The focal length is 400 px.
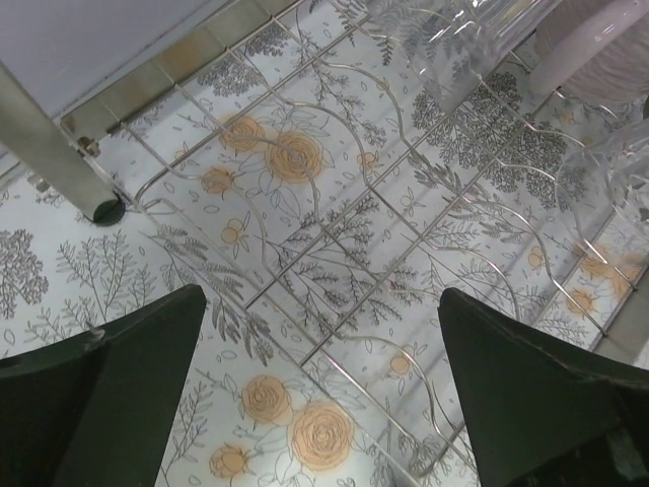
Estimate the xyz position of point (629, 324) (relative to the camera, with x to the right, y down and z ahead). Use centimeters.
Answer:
(17.1, 4.3, 22.1)

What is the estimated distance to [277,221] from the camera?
26.3 centimetres

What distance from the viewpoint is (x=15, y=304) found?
0.738ft

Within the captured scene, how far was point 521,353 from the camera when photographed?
0.087 meters

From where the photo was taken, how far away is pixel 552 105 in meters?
0.327

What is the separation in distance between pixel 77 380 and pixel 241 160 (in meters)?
0.209

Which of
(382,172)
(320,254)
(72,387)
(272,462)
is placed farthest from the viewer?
(382,172)

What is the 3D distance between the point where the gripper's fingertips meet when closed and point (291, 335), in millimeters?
106

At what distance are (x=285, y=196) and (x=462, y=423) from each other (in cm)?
18.9

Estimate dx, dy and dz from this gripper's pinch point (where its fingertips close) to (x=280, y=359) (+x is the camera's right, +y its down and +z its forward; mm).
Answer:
(-25, 50, 94)

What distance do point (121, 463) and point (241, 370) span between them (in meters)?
0.144

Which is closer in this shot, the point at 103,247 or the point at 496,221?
the point at 103,247

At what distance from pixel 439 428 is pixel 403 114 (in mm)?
223

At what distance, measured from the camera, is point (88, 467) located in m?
0.083

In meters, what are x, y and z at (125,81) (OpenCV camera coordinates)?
(-0.102, -0.085, 0.198)

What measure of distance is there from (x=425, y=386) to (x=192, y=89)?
0.839 ft

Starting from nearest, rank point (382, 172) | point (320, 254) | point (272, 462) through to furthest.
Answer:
point (272, 462) < point (320, 254) < point (382, 172)

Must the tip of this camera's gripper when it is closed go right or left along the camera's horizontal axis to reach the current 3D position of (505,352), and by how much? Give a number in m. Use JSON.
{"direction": "right", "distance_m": 0.047}

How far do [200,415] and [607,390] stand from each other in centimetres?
21.8

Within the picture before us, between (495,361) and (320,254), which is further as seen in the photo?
(320,254)

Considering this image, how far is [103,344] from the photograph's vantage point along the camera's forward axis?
90mm

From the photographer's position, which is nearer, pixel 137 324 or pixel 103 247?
pixel 137 324

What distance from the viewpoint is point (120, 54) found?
0.286 m

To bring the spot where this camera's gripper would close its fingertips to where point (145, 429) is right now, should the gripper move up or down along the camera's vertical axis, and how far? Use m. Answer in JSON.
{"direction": "down", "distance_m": 0.031}

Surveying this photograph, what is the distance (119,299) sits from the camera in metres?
0.235

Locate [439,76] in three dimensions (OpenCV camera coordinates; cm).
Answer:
(9.0, -13.8, 31.3)

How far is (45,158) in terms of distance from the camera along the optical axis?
16.7cm
